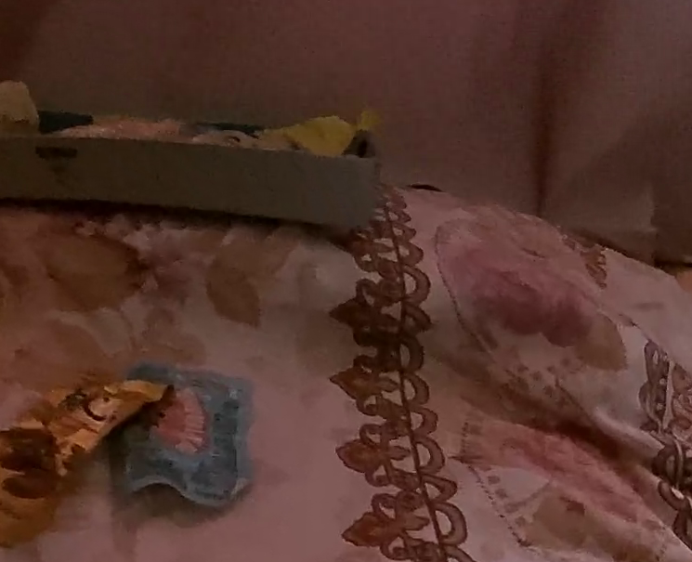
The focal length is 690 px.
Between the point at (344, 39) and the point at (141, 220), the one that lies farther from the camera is the point at (344, 39).
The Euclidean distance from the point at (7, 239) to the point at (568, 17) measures 57 cm.
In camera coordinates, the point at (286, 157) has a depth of 34 cm.
